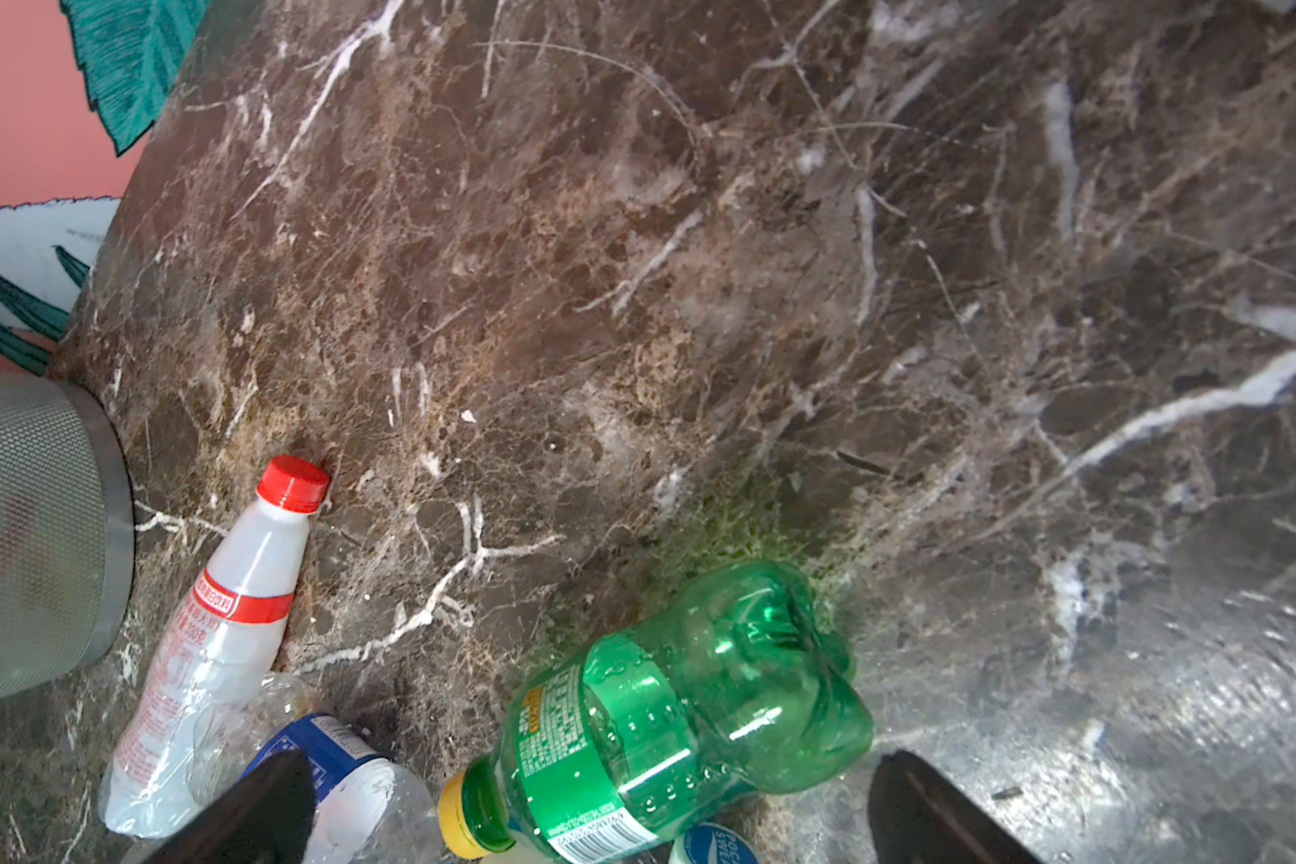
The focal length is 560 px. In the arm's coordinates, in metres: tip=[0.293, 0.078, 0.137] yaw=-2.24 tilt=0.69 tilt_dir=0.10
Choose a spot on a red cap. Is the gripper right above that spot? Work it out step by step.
Red cap: at (296, 480)
Where the gripper would land: (714, 652)
Offset right in the image: about -0.221 m
Offset up in the image: about 0.043 m
Image right, in the arm's axes = (cos(yaw), sin(yaw)) = (cos(-2.24), sin(-2.24)) = (-0.620, -0.784)
Image up, in the arm's axes = (-sin(yaw), cos(yaw)) = (0.784, -0.620)
Move = offset right * image right + offset up * image up = -0.221 * (-0.620, -0.784) + 0.043 * (0.784, -0.620) = (0.171, 0.147) m
Goal = tip + move = (0.293, 0.078) + (0.171, 0.147) = (0.464, 0.225) m
Length of the move = sqrt(0.171^2 + 0.147^2) = 0.225 m
Lined up (within 0.02 m)? 0.225 >= 0.02, so no
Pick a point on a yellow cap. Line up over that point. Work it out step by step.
Yellow cap: at (453, 815)
Where the gripper would land: (714, 652)
Offset right in the image: about -0.102 m
Offset up in the image: about -0.074 m
Image right, in the arm's axes = (cos(yaw), sin(yaw)) = (cos(-2.24), sin(-2.24)) = (-0.620, -0.784)
Image up, in the arm's axes = (-sin(yaw), cos(yaw)) = (0.784, -0.620)
Move = offset right * image right + offset up * image up = -0.102 * (-0.620, -0.784) + (-0.074) * (0.784, -0.620) = (0.005, 0.126) m
Goal = tip + move = (0.293, 0.078) + (0.005, 0.126) = (0.298, 0.204) m
Length of the move = sqrt(0.005^2 + 0.126^2) = 0.126 m
Lined up before the move (within 0.02 m)? 0.126 >= 0.02, so no
